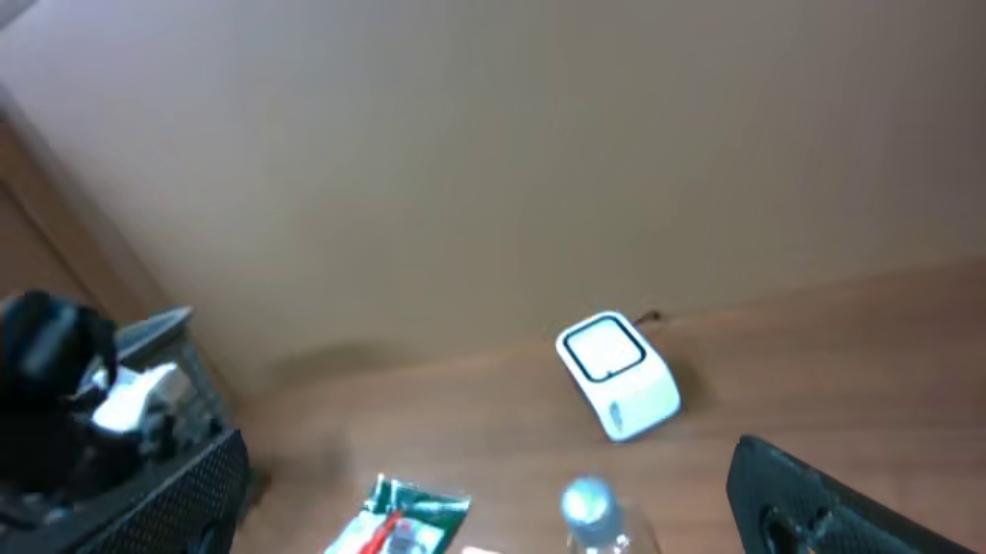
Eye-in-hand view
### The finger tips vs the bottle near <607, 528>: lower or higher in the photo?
The finger tips are higher in the photo.

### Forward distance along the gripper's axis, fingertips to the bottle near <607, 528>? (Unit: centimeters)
Something like 11.9 centimeters.

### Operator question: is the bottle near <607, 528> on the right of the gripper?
Yep.

